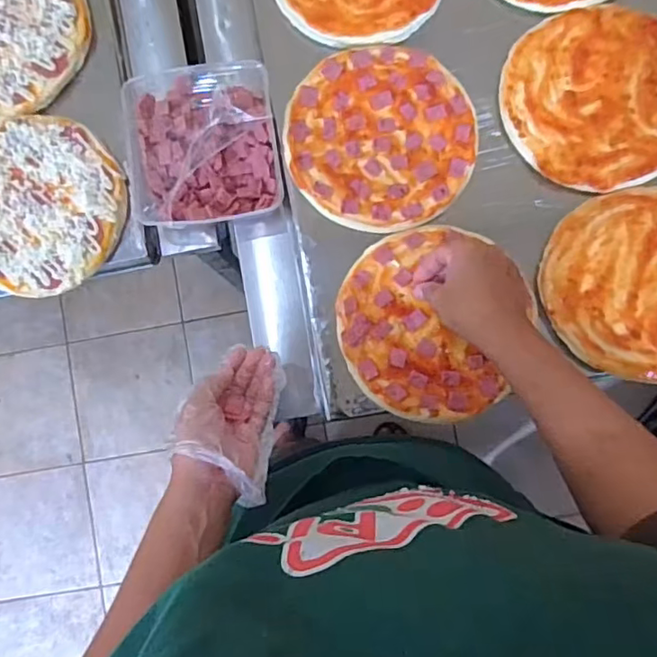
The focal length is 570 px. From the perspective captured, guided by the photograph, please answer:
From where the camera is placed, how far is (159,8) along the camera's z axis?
0.918 m

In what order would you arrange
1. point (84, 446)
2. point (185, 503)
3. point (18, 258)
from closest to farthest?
point (185, 503)
point (18, 258)
point (84, 446)

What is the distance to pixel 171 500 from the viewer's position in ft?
1.444

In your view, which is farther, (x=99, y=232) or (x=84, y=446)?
(x=84, y=446)

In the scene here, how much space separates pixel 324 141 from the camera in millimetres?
626

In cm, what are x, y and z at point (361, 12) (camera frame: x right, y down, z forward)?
(3.3, -35.3, 64.7)

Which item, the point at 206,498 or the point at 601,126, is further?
the point at 601,126

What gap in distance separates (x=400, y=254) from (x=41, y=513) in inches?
48.05

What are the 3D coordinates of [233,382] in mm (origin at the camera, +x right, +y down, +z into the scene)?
(-93, 52, 540)

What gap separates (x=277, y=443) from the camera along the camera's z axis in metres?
1.284

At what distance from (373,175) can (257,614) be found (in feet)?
1.644

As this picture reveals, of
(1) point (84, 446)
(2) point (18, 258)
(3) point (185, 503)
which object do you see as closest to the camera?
(3) point (185, 503)

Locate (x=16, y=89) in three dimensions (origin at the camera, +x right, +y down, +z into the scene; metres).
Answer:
(-0.360, -0.273, 0.628)

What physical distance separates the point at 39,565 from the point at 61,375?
18.64 inches

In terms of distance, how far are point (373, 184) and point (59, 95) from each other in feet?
1.249

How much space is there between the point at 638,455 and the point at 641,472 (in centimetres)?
1.2

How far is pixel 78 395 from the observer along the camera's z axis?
1.391 metres

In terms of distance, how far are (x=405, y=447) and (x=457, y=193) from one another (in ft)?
0.920

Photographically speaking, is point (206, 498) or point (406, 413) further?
point (406, 413)

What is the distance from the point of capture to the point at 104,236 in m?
0.611

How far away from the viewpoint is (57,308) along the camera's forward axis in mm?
1397

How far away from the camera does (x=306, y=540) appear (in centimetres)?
27.4

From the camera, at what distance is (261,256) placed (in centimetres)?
93.8
